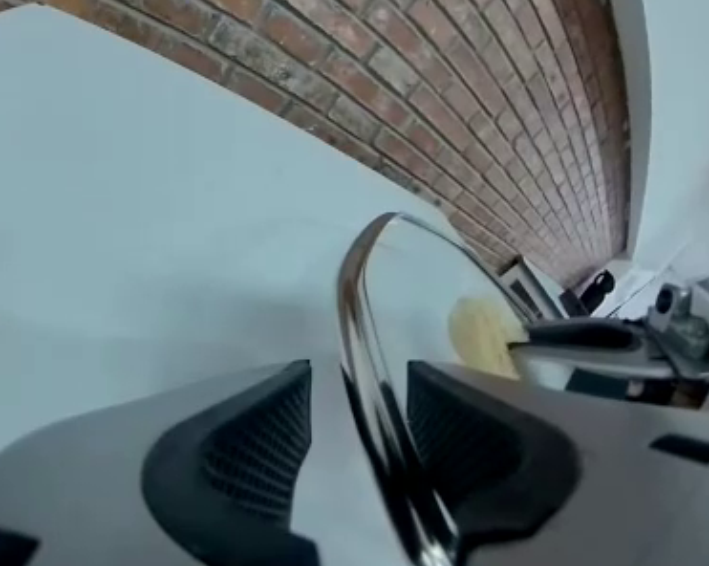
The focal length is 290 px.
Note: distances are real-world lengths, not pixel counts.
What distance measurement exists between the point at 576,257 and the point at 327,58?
2.121 m

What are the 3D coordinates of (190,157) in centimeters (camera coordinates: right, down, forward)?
(-13.9, -10.0, 20.7)

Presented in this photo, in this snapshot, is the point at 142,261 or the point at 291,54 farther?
the point at 291,54

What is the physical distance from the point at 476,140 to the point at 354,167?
0.413 m

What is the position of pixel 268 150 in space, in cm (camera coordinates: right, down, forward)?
(-10.1, -15.1, 30.3)

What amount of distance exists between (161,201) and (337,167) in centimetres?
28.7

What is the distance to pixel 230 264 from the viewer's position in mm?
185

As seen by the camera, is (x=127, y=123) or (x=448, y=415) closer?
(x=448, y=415)

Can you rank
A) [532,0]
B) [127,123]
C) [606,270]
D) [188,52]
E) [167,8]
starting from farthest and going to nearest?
[606,270] → [532,0] → [188,52] → [167,8] → [127,123]

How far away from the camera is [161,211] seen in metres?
0.165

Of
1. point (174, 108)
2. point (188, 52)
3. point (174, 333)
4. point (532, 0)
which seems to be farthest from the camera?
point (532, 0)

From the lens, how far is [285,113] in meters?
0.464

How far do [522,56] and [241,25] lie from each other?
1.994 ft

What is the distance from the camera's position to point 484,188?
824 millimetres

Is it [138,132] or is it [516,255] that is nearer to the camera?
[138,132]

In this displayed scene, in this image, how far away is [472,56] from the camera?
17.95 inches

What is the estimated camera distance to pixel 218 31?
0.314 meters

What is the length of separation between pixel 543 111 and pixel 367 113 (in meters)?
0.540

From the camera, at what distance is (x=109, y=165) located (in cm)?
14.7

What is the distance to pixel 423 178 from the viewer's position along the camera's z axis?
0.712 m

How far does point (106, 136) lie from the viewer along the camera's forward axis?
152 millimetres

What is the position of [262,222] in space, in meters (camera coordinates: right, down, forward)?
(-0.077, -0.048, 0.230)

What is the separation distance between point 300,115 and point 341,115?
0.263ft
